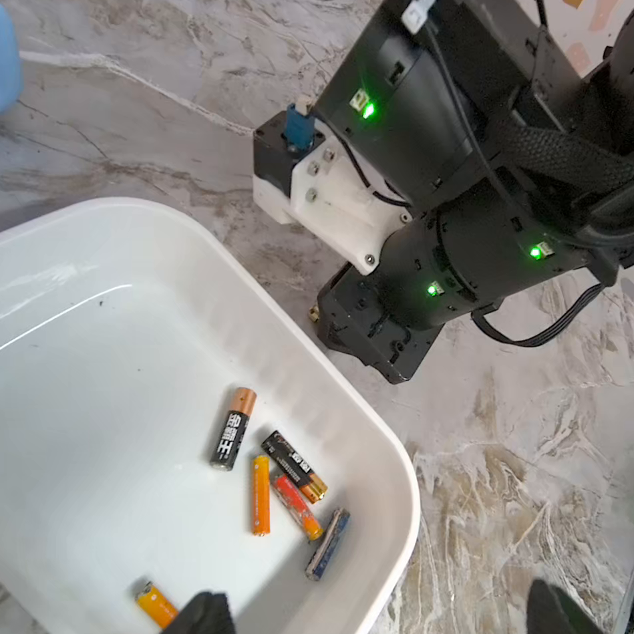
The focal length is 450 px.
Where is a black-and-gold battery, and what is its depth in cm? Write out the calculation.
Location: (279, 449)
Edges: (268, 436), (322, 497)
Size in pixels = sqrt((322 - 268)**2 + (497 - 436)**2) = 81 px
Real size ~ 5.0 cm
Depth = focal length * real size / size in pixels = 450 * 5.0 / 81 = 27.8 cm
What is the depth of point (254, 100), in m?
0.414
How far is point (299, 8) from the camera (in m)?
0.506
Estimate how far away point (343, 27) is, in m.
0.532
